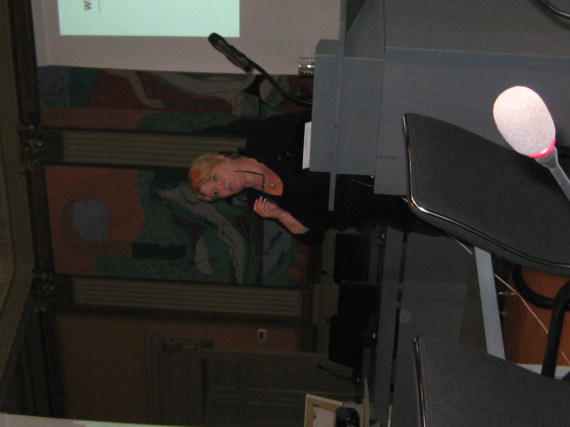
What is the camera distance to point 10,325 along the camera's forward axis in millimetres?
2990

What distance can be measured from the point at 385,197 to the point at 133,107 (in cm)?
170

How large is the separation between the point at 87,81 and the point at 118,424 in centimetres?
191

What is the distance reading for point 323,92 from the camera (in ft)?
3.60

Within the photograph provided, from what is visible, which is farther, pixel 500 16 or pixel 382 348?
pixel 382 348

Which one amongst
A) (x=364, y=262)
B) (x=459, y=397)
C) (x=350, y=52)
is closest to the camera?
(x=459, y=397)

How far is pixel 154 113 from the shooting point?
282 cm

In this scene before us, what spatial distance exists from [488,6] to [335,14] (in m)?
1.34

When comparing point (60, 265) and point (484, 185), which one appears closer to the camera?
point (484, 185)

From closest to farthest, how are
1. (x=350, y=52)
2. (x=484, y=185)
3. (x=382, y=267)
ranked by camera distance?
(x=484, y=185) → (x=350, y=52) → (x=382, y=267)

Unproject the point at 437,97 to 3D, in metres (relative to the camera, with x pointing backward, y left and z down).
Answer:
(-1.08, -0.35, -0.27)

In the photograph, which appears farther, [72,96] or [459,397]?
[72,96]

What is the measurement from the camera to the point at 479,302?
140 centimetres

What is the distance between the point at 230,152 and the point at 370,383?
1.41m

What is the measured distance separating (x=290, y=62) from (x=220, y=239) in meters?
1.19

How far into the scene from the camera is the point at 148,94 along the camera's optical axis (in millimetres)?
2779

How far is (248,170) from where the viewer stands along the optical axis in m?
2.08

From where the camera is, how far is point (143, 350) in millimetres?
3371

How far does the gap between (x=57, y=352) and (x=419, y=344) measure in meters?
3.37

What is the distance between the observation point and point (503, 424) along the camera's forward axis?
0.65 meters

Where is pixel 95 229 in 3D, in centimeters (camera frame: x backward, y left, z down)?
(-310, 126, 10)

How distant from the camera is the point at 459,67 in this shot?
1.04 metres

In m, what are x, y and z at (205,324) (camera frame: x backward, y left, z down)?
(-3.27, 0.56, 0.78)
